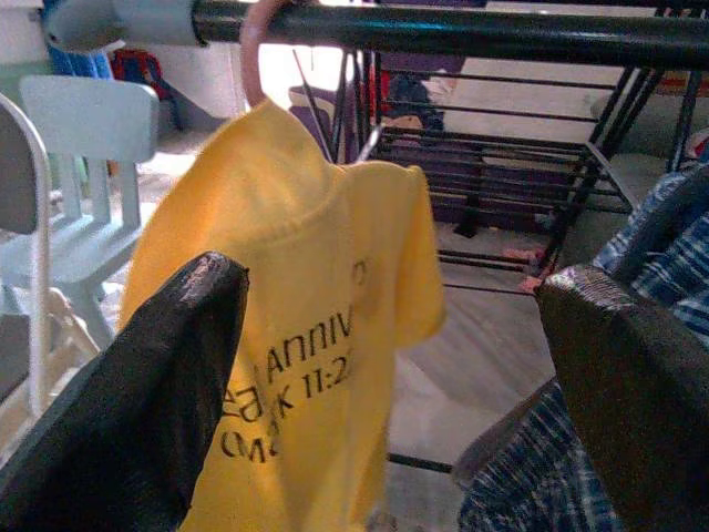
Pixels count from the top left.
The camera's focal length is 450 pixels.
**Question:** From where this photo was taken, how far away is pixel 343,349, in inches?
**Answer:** About 10.6 in from the camera.

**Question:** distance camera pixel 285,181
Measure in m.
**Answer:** I'd estimate 0.195 m.

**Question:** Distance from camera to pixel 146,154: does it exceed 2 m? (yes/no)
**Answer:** No

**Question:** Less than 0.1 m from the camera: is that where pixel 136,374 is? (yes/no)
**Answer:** Yes

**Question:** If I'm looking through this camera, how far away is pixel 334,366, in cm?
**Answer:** Maybe 26.6 cm.

